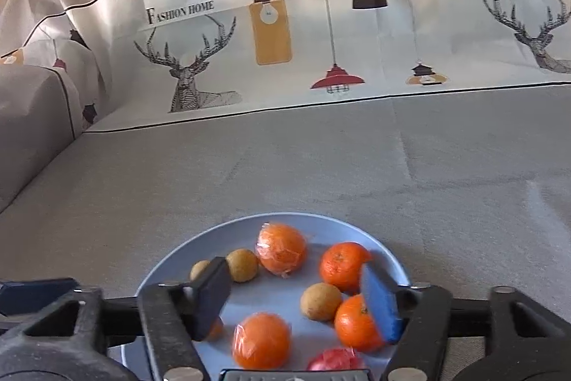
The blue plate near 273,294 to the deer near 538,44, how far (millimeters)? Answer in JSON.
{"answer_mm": 599}
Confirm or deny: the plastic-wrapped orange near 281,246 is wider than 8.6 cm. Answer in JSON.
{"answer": false}
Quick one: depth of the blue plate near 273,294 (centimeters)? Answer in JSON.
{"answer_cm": 27}
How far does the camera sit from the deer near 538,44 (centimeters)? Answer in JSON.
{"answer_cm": 53}
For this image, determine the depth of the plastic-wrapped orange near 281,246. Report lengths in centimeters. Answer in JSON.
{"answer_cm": 27}
